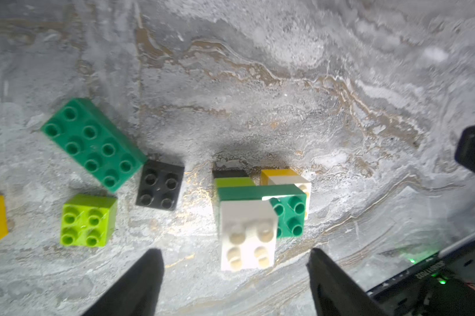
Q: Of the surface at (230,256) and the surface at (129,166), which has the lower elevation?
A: surface at (129,166)
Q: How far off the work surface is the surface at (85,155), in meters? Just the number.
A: 0.018
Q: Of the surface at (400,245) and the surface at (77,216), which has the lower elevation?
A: surface at (400,245)
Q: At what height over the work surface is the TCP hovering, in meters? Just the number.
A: 0.095
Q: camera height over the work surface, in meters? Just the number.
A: 0.176
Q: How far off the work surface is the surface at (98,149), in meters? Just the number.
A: 0.018
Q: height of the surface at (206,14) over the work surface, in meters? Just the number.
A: 0.000
